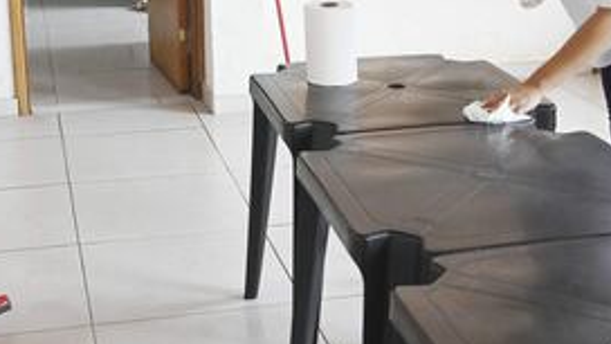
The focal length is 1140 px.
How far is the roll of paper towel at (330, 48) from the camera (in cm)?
262.9
